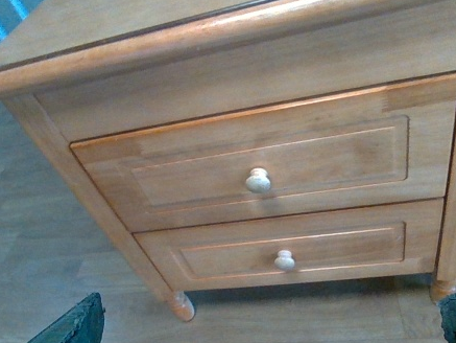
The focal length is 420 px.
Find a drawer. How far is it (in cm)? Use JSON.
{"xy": [369, 146], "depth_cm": 39.6}
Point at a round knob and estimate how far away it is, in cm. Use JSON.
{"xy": [258, 183], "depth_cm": 41.8}
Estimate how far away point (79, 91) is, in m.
0.383
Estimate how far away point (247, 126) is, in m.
0.392
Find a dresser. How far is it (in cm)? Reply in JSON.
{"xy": [263, 120], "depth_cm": 38.5}
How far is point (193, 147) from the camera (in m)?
0.419
